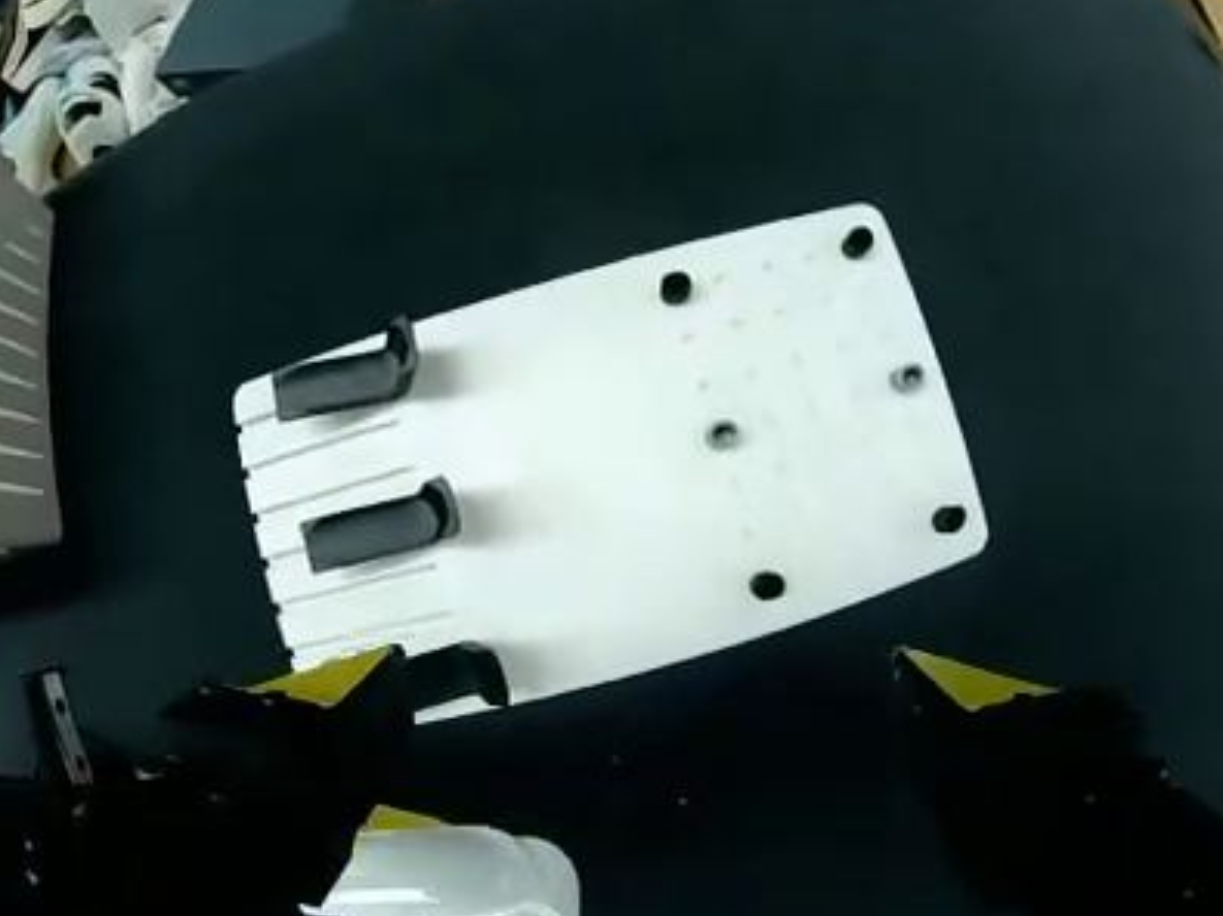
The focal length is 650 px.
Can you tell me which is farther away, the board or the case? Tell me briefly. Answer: The board is further.
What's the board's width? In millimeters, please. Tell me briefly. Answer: Around 160 mm across.
